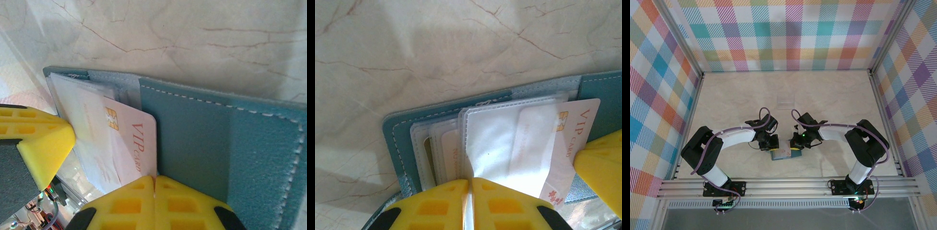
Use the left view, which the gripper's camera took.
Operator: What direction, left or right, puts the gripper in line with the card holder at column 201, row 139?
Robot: right
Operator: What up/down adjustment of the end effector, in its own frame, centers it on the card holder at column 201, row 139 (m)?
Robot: up: 0.035
